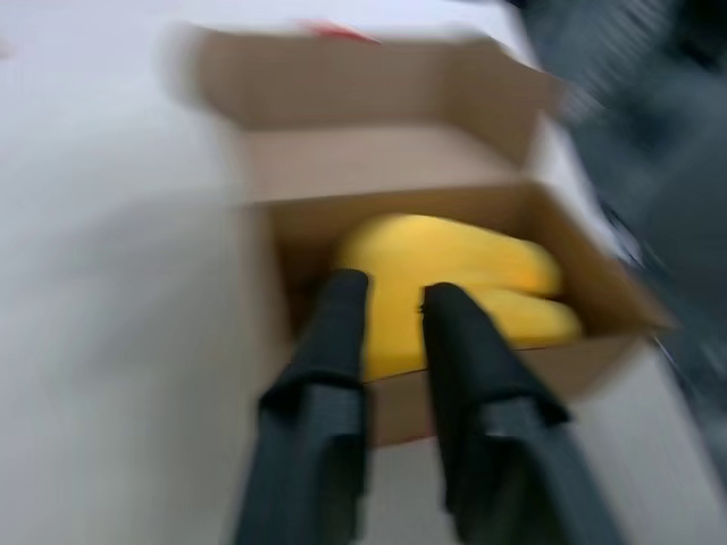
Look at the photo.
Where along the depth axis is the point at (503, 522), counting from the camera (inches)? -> 2.6 inches
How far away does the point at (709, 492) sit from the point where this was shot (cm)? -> 18.9 centimetres
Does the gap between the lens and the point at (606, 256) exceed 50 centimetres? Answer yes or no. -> No
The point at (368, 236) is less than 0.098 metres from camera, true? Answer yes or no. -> No
